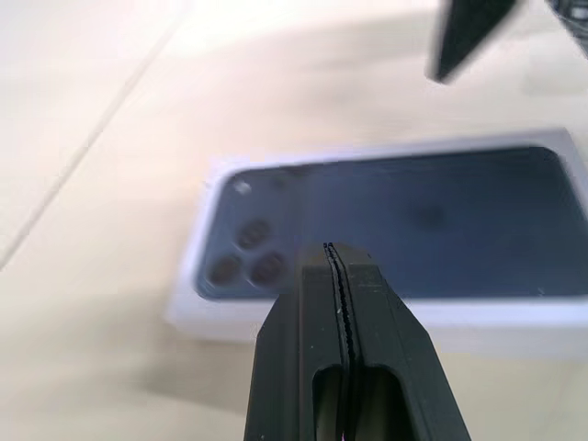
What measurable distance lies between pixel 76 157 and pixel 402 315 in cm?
26.6

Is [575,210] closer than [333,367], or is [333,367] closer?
[333,367]

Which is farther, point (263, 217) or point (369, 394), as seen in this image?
point (263, 217)

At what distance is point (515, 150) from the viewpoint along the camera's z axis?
0.13 meters

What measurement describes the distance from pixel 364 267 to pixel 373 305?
1.0 centimetres

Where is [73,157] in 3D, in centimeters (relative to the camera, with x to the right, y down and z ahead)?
(-15.8, -4.6, 25.6)

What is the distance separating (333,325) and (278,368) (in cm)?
1.2

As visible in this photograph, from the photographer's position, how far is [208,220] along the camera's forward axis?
0.497 feet

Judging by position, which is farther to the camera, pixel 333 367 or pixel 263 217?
pixel 263 217

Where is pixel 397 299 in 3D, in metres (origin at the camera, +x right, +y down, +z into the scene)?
(0.020, 0.015, 0.069)

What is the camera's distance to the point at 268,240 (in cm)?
13.7

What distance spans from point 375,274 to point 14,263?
0.22 meters

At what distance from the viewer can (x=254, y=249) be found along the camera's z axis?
13.7 centimetres

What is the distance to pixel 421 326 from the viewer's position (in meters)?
0.07

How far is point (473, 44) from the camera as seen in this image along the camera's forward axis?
13.8cm

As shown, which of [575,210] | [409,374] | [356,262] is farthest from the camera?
[575,210]

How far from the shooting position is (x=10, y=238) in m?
0.21

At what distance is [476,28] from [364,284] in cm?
12.2

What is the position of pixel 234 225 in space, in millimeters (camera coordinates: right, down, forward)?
(-24, 1, 145)

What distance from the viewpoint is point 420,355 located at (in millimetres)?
60

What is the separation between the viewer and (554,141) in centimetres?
13.2

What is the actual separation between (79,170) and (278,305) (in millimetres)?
232

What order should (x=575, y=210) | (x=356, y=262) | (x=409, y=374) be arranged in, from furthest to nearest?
(x=575, y=210) > (x=356, y=262) > (x=409, y=374)
